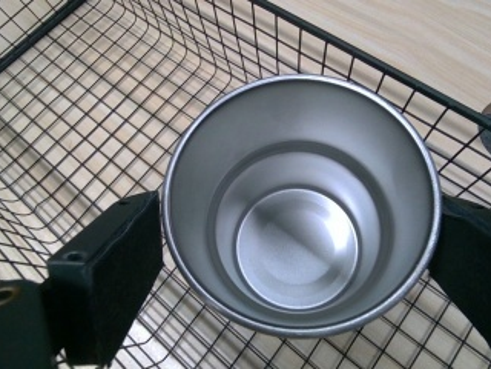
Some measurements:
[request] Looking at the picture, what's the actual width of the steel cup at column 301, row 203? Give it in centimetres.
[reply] I'd put it at 6.8 centimetres.
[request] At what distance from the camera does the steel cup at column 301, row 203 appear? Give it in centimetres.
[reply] 12.3 centimetres or so.
